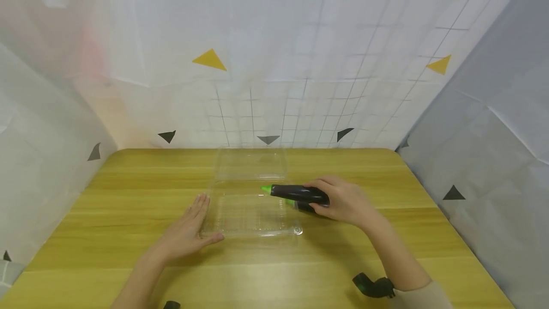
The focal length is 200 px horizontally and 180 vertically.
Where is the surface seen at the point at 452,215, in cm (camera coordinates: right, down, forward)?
(49.9, 18.0, 55.3)

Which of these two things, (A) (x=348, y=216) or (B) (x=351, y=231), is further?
(B) (x=351, y=231)

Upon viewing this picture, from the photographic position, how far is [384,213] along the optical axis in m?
0.576

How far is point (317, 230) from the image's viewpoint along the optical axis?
0.513 m

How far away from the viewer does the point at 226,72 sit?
0.489m

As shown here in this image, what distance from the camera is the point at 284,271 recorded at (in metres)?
0.441

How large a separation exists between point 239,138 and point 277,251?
0.398 meters

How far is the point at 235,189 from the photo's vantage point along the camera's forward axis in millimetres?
594

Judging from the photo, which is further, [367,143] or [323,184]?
[367,143]

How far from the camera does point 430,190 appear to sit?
63.1 cm

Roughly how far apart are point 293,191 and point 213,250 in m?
0.237

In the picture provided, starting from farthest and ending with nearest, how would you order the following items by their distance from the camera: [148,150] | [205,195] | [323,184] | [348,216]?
[148,150] → [205,195] → [323,184] → [348,216]

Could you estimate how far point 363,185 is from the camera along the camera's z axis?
651mm

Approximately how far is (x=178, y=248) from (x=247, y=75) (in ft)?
1.451

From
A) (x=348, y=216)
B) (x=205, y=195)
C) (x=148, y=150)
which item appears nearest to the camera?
(x=348, y=216)

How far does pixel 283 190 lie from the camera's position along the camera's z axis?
0.447 meters

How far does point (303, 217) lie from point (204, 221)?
0.814ft

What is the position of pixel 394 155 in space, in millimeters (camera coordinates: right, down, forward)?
(467, 1, 753)

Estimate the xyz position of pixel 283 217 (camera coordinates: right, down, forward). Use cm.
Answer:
(3.8, 17.8, 53.0)

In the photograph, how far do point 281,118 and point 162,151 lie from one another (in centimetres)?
43.6

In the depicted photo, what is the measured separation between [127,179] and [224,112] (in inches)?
14.19

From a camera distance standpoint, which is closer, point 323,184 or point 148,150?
point 323,184

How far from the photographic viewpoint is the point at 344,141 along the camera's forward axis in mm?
737
